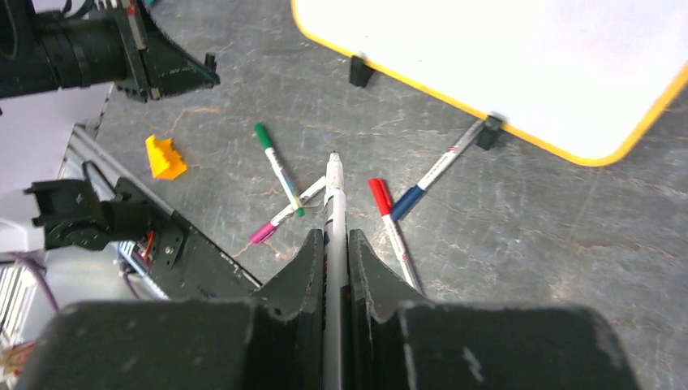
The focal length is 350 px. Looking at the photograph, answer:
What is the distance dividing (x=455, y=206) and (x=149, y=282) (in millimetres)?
480

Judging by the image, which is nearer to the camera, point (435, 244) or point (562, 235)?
point (562, 235)

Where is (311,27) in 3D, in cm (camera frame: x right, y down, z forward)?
(-3.4, -19.0, 39.3)

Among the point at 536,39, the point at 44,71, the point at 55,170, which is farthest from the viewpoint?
the point at 55,170

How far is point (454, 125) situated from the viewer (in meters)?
0.34

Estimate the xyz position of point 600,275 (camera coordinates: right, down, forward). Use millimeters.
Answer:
(207, 63, 278)

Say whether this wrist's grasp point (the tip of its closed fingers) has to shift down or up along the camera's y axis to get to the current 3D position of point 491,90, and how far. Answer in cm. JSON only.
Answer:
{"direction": "up", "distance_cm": 10.4}

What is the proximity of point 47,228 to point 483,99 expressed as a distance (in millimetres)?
494

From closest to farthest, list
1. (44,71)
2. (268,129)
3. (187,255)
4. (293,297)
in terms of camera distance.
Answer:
(293,297) < (44,71) < (268,129) < (187,255)

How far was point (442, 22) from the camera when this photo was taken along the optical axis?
0.28m

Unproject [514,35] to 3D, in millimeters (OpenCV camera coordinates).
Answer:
(123, -115, 248)

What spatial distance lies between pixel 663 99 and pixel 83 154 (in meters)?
0.83

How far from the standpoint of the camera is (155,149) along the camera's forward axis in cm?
51.7

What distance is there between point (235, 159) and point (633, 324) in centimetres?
45.1

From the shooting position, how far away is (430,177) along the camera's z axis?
0.34 meters

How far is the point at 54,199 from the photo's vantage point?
0.41m

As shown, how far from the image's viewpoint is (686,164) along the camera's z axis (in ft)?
0.84

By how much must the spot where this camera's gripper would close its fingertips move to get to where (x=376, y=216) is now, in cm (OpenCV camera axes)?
(3.7, 0.4, 22.5)

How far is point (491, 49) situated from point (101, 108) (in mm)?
714

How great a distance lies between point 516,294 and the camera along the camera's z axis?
306 millimetres

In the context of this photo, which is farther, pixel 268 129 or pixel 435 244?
pixel 268 129

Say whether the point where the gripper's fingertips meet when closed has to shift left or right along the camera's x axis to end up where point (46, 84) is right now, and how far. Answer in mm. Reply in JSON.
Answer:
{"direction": "left", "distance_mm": 247}

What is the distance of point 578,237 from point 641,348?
0.09 metres

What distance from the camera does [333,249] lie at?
0.12 meters

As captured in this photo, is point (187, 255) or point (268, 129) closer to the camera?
point (268, 129)

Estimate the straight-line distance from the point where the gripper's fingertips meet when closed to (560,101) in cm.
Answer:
20.9

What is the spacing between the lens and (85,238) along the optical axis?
1.464 feet
